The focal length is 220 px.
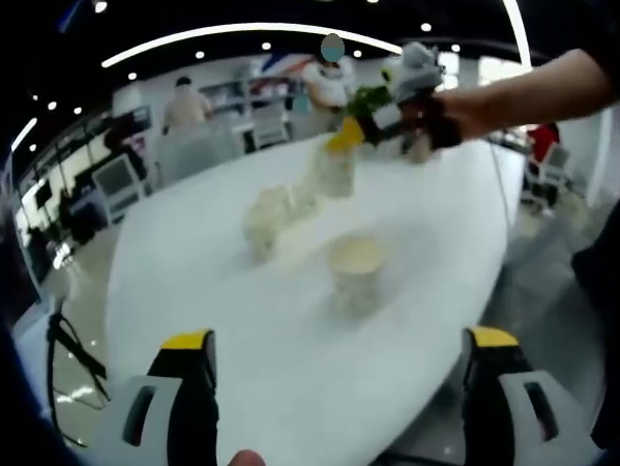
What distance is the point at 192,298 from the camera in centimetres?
33.5

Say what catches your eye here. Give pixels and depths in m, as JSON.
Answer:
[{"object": "white oval table", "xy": [289, 387], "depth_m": 0.207}]

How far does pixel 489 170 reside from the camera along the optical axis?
2.389 feet

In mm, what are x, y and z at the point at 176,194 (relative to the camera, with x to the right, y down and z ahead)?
(-578, -167, 814)

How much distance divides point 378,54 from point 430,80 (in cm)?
631.9

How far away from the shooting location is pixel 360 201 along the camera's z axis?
0.548 m

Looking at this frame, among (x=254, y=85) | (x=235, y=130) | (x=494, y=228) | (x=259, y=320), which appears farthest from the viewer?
(x=254, y=85)

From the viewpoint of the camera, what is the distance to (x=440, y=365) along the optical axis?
0.639 feet

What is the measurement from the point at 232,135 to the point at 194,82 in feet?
13.907

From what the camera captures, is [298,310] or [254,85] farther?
[254,85]

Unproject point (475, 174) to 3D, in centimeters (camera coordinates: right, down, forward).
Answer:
(65.8, -24.4, 68.3)

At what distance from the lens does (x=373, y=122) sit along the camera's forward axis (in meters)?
0.235

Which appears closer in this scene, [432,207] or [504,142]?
[432,207]

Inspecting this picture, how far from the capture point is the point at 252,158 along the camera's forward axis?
1.062 metres

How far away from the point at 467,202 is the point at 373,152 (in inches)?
21.44

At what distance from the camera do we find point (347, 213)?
0.502 m

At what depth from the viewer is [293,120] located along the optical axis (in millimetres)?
2588

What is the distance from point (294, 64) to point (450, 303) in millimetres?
6013
